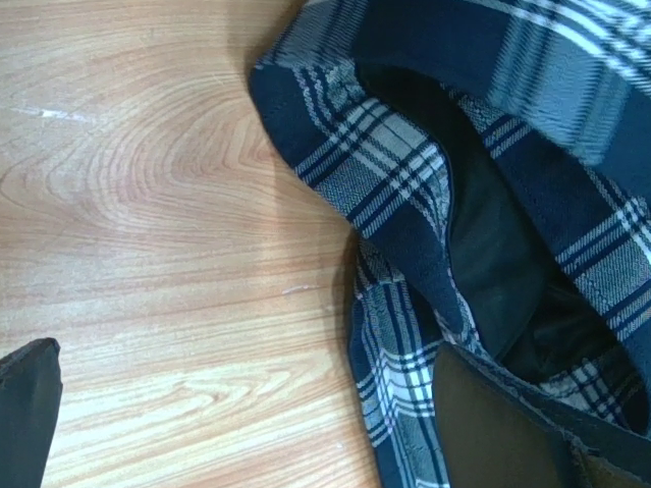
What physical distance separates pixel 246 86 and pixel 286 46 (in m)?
0.019

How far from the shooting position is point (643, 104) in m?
0.201

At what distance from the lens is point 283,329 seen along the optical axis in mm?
263

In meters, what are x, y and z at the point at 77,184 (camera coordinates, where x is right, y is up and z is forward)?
(-0.076, 0.018, 0.195)

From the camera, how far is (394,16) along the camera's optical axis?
20.3cm

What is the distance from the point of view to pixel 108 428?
0.219 m

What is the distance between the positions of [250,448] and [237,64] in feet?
0.490

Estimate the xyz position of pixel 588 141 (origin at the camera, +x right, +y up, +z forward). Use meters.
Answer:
(0.074, 0.029, 0.200)

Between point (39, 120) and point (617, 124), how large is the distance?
16.6 centimetres

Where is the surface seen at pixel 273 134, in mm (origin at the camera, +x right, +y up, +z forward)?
(-19, 39, 237)

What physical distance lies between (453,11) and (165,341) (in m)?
0.140

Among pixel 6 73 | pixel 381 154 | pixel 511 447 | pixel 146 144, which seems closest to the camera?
pixel 511 447

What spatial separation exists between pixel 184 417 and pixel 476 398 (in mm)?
146

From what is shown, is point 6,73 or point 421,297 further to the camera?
point 421,297

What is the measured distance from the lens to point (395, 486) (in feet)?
1.036

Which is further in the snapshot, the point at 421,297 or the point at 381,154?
the point at 421,297

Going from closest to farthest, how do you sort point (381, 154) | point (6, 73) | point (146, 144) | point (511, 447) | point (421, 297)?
point (511, 447)
point (6, 73)
point (146, 144)
point (381, 154)
point (421, 297)

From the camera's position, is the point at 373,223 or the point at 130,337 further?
the point at 373,223

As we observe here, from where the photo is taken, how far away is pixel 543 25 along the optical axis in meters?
0.195

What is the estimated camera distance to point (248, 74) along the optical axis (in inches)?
8.96

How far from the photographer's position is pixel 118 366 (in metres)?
0.217

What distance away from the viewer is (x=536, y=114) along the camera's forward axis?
0.197 meters

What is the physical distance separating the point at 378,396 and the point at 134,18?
18.5 cm
